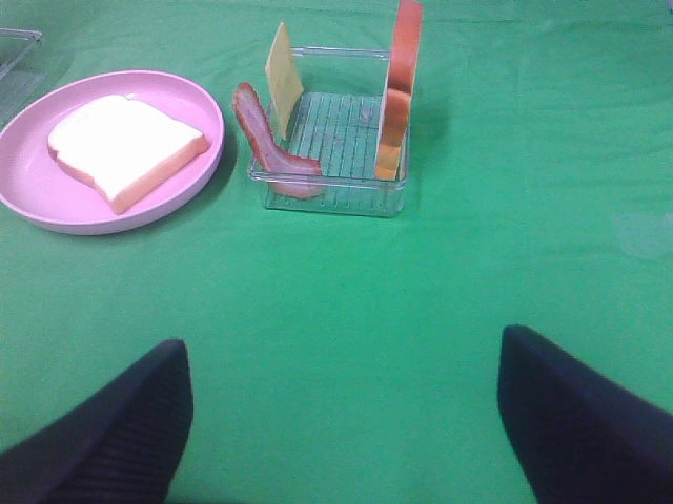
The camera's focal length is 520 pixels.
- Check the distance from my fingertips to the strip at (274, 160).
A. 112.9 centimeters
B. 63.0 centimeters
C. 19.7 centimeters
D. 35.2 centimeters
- D
